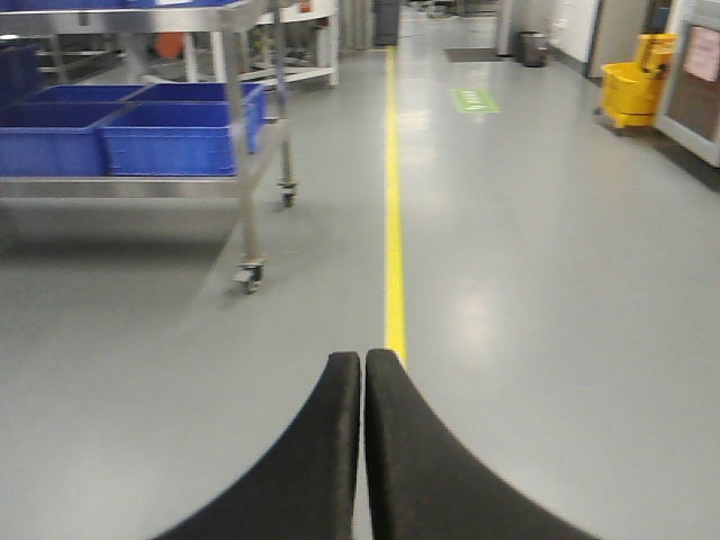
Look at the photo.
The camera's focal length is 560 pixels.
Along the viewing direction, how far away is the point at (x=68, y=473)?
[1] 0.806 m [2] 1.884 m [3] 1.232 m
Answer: [3]
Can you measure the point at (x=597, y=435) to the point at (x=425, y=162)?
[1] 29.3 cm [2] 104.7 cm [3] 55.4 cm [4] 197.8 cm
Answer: [4]
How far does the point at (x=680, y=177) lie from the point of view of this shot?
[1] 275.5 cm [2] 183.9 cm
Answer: [1]
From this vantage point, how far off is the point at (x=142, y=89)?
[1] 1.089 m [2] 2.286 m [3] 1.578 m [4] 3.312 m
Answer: [2]
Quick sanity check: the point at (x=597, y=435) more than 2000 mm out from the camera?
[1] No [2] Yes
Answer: [1]
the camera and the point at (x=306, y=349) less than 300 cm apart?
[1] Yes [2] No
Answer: [1]
